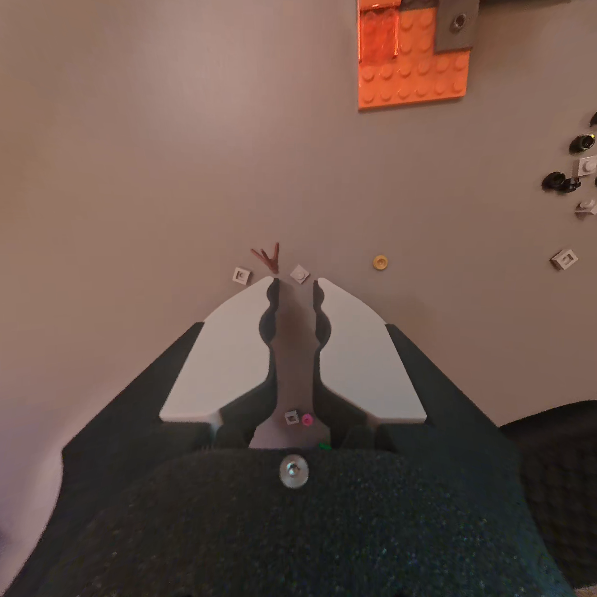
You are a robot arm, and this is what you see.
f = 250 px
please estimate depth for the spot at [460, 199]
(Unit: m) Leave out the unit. 0.132
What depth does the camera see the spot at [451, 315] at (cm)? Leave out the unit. 15.2
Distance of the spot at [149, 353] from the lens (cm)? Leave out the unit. 16.2
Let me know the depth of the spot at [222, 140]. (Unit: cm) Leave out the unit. 12.4
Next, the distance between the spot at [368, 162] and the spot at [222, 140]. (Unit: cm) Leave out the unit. 7.4
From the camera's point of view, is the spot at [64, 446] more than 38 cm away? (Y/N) N.
